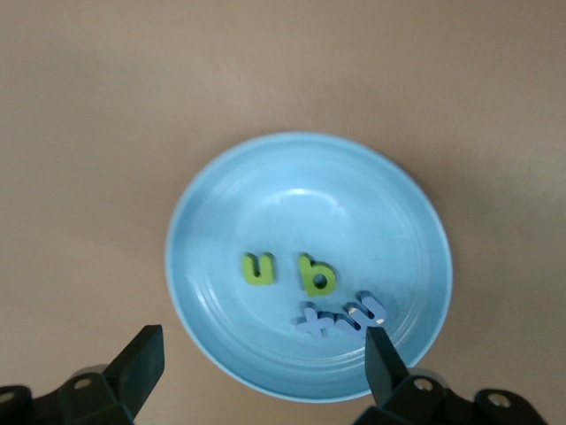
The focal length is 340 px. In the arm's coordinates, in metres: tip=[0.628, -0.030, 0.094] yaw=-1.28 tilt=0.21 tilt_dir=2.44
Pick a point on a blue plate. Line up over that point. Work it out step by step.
Blue plate: at (286, 195)
Spot straight below the gripper: (294, 274)
Gap right in the picture ≈ -0.005 m
Gap up in the picture ≈ 0.060 m
Picture right, in the arm's axes = (cos(yaw), sin(yaw)) = (cos(-1.28), sin(-1.28)) = (0.287, -0.958)
Picture up, in the arm's axes = (-sin(yaw), cos(yaw)) = (0.958, 0.287)
Move = gap right * picture right + gap up * picture up = -0.005 * (0.287, -0.958) + 0.060 * (0.958, 0.287) = (0.056, 0.022) m
Target = tip + move = (0.628, -0.030) + (0.056, 0.022) = (0.684, -0.008) m
Length of the move = sqrt(0.056^2 + 0.022^2) = 0.060 m
Lined up before moving (within 0.02 m)? 0.060 >= 0.02, so no
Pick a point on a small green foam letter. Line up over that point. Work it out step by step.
Small green foam letter: at (258, 270)
Spot straight below the gripper: (294, 274)
Gap right in the picture ≈ -0.028 m
Gap up in the picture ≈ 0.002 m
Picture right, in the arm's axes = (cos(yaw), sin(yaw)) = (cos(-1.28), sin(-1.28)) = (0.287, -0.958)
Picture up, in the arm's axes = (-sin(yaw), cos(yaw)) = (0.958, 0.287)
Move = gap right * picture right + gap up * picture up = -0.028 * (0.287, -0.958) + 0.002 * (0.958, 0.287) = (-0.006, 0.027) m
Target = tip + move = (0.628, -0.030) + (-0.006, 0.027) = (0.622, -0.003) m
Length of the move = sqrt((-0.006)^2 + 0.027^2) = 0.028 m
Lined up before moving (within 0.02 m)? 0.028 >= 0.02, so no
